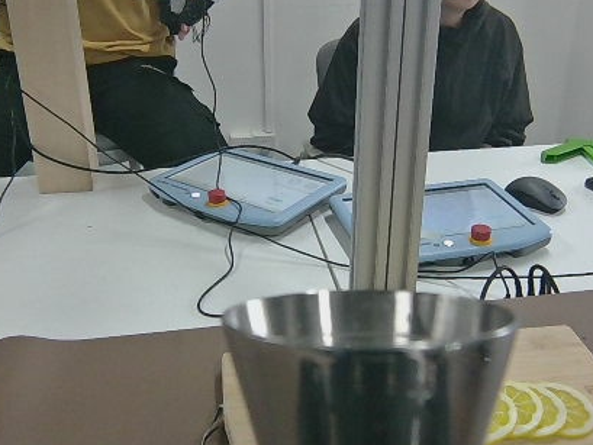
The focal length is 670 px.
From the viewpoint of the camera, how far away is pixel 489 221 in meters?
1.044

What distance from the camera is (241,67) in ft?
8.129

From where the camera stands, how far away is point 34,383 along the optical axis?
1.955ft

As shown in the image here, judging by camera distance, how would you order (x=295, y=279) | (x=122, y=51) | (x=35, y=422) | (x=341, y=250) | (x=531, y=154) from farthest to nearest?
1. (x=122, y=51)
2. (x=531, y=154)
3. (x=341, y=250)
4. (x=295, y=279)
5. (x=35, y=422)

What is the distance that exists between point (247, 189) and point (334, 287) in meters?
0.297

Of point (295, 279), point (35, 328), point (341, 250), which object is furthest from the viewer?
point (341, 250)

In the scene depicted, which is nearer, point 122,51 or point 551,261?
point 551,261

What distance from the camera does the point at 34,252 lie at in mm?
1022

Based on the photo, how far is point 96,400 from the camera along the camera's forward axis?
1.897ft

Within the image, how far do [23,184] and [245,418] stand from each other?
88.0 cm

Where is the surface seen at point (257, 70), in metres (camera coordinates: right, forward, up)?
(-0.146, 2.492, 0.567)

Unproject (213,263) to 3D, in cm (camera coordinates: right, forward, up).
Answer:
(-12.1, 99.4, -5.9)

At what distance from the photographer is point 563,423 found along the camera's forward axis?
0.518m

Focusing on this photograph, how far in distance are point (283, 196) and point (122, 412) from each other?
1.994ft

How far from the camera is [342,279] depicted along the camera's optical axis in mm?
954

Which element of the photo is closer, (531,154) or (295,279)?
(295,279)

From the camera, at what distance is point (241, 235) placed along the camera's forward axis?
1.065 meters

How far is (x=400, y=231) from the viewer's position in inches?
24.60

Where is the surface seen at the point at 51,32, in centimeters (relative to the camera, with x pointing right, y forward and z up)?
(-40.0, 109.6, 31.1)

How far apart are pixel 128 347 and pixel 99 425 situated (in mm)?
100

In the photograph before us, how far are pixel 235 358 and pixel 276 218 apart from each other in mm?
795

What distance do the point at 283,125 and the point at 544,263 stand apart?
68.12 inches

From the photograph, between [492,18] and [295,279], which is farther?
[492,18]
